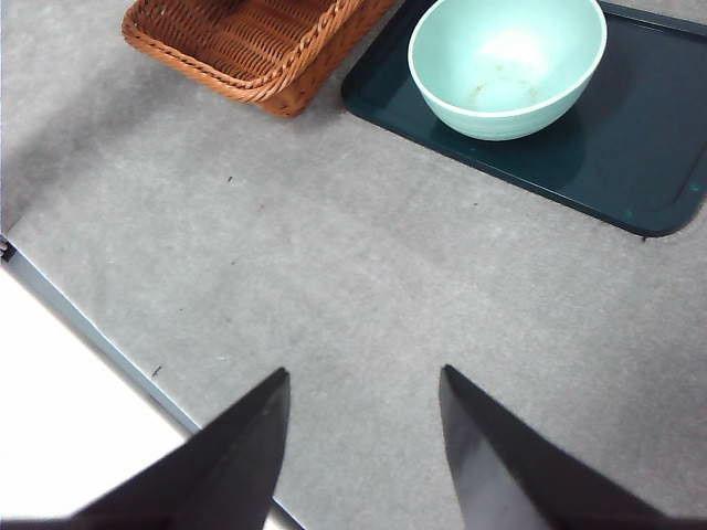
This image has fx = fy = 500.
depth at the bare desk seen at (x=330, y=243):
357 mm
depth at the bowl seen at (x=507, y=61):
372 mm
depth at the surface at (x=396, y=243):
343 mm
